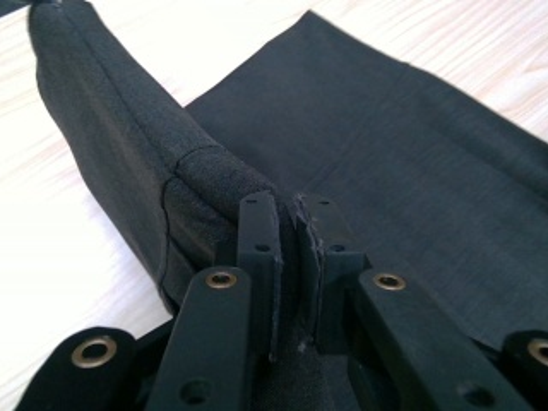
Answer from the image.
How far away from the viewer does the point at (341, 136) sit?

~31 centimeters

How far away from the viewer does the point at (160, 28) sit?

~34 centimeters

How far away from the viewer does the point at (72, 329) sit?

~24 centimeters

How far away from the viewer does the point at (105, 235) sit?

~26 centimeters

